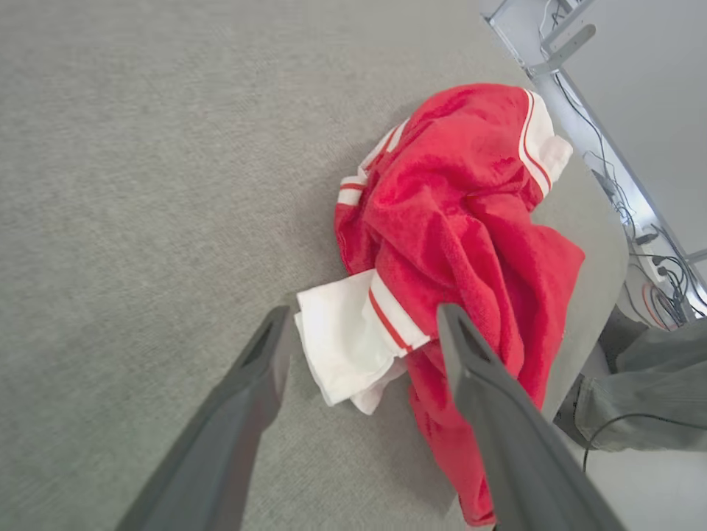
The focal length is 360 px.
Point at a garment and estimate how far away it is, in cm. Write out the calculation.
Position in the image: (442, 192)
Opposite edges: (339, 247), (562, 331)
Size in pixels = √((562 − 339)² + (331 − 247)²) = 238 px
Actual size ≈ 13.6 cm
Distance from the camera = focal length × actual size ÷ size in pixels = 360 × 13.6 ÷ 238 = 20.6 cm
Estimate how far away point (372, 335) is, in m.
0.18
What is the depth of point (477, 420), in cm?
7.4
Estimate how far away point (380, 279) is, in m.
0.19
